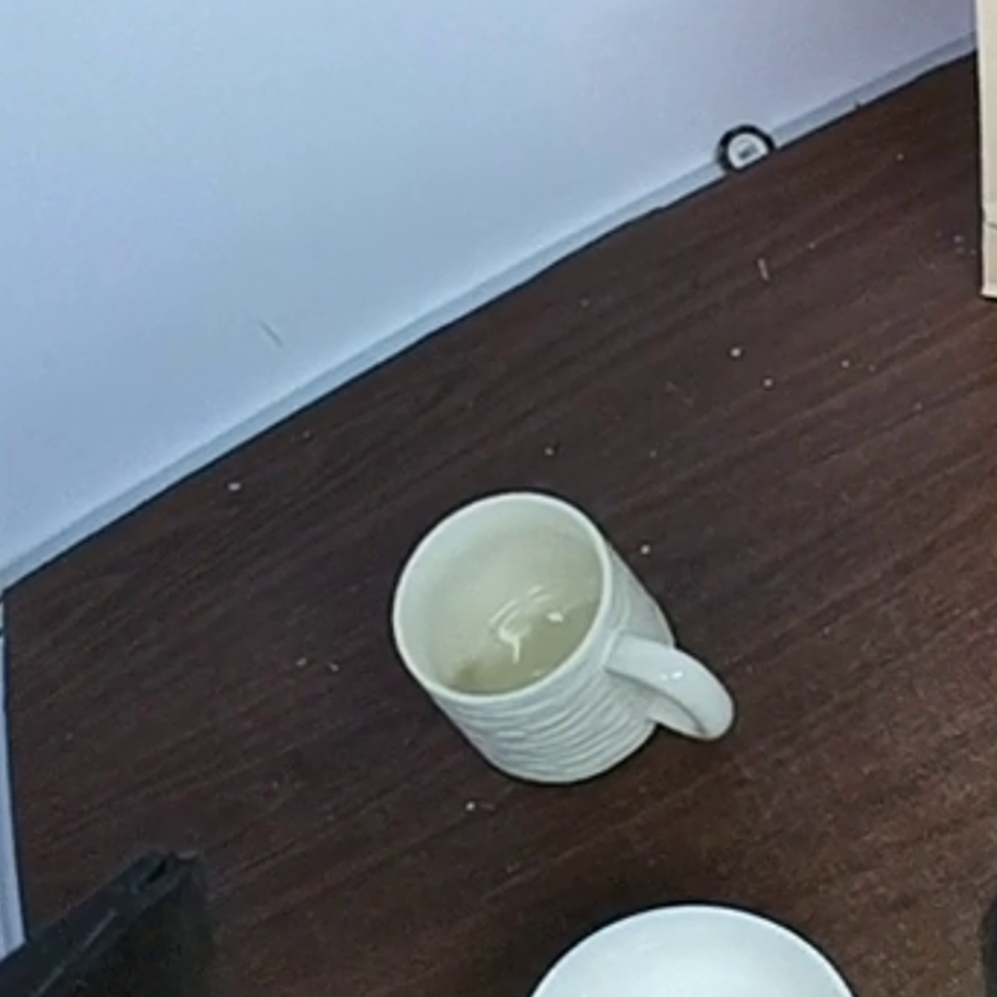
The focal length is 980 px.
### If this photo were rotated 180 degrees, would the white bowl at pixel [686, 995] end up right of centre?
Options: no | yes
no

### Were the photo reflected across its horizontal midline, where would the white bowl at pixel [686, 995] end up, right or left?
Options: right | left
right

